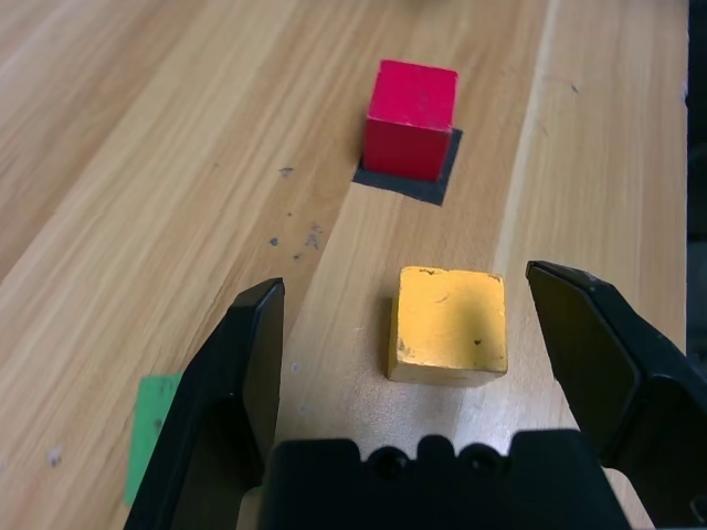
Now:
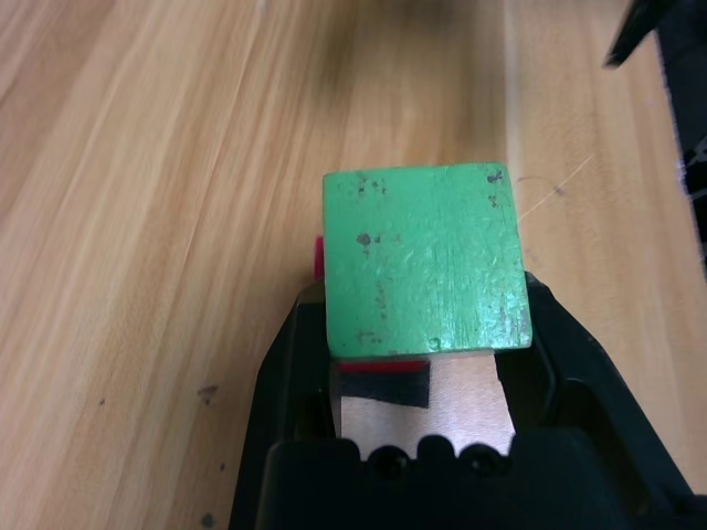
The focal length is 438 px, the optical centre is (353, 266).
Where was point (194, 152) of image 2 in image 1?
[301, 31]
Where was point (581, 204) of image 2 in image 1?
[591, 101]
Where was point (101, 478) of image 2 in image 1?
[209, 206]
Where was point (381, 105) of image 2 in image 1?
[444, 17]
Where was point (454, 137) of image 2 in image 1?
[497, 44]
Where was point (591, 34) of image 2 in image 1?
out of view
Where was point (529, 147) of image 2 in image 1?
[557, 58]
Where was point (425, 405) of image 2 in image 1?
[440, 205]
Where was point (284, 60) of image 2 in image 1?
out of view
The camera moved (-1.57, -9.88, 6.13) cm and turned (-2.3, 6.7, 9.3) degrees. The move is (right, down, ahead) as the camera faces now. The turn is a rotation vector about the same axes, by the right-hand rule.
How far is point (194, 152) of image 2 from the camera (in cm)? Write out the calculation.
In image 1: (301, 31)
Lens distortion: small
Without the rotation = (301, 31) rotated by (2.3, -6.7, -9.3) degrees = (205, 18)
Disparity in y = 18 - 152 = -134 px
Pixels from centre = 18 - 266 = -248 px
Depth = (focal length · move down - pixels from centre · move ahead) / disparity = (438 · (-9.88) - (-248) · 6.13) / (-134) = (-4327.44 - (-1520.24)) / (-134) = -2807.2 / (-134) = 20.9 cm
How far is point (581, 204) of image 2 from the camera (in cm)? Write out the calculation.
In image 1: (591, 101)
Lens distortion: small
Without the rotation = (591, 101) rotated by (2.3, -6.7, -9.3) degrees = (503, 58)
Disparity in y = 58 - 204 = -146 px
Pixels from centre = 58 - 266 = -208 px
Depth = (focal length · move down - pixels from centre · move ahead) / disparity = (438 · (-9.88) - (-208) · 6.13) / (-146) = (-4327.44 - (-1275.04)) / (-146) = -3052.4 / (-146) = 20.9 cm
